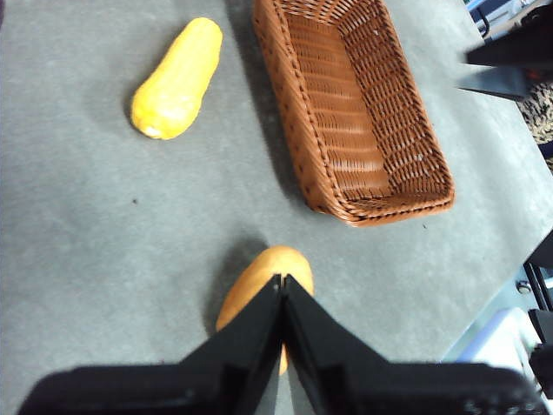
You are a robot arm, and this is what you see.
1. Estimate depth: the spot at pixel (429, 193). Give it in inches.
approx. 16.2 inches
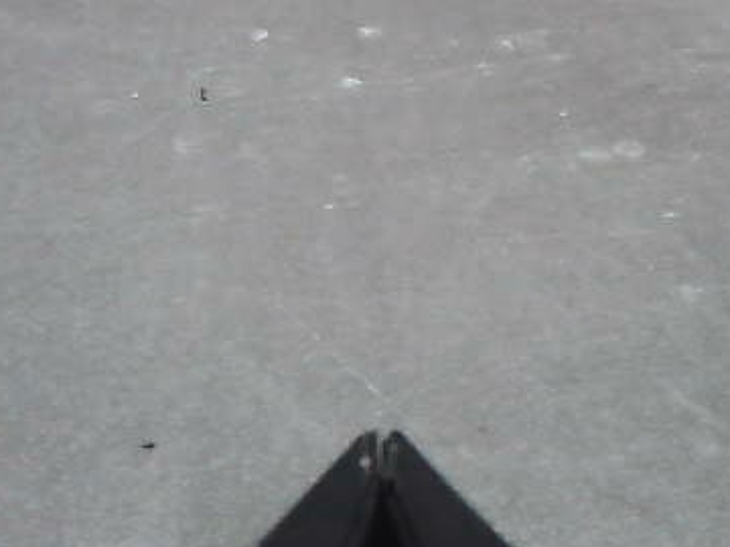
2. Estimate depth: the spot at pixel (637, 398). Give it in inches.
approx. 11.6 inches
